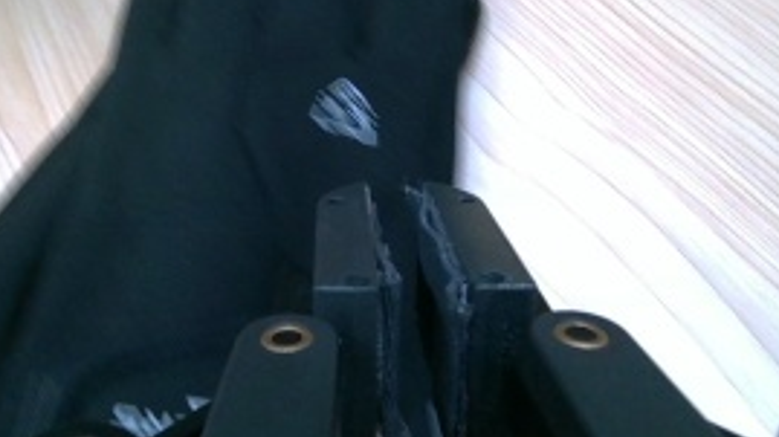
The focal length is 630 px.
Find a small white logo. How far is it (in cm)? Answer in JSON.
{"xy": [343, 114], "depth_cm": 17.1}
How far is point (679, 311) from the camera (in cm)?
15.2
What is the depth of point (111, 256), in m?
0.149
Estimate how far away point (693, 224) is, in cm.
16.2
